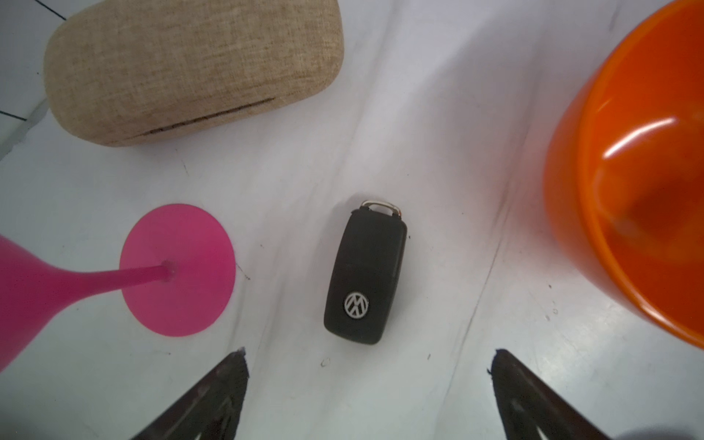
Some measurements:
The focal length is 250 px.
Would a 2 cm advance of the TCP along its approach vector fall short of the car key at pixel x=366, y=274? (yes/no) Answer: Yes
